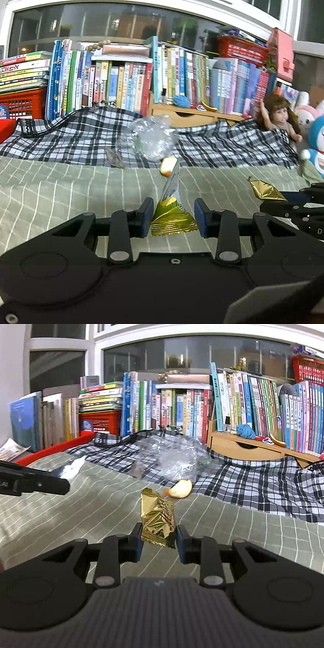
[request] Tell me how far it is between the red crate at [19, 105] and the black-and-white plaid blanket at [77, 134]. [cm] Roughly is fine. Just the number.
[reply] 24
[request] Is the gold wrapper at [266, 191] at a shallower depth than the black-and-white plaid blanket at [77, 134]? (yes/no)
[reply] yes
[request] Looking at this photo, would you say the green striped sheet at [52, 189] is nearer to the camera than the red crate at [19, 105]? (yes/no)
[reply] yes
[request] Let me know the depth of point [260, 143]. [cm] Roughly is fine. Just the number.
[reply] 63
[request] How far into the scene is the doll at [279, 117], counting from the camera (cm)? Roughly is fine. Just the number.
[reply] 59
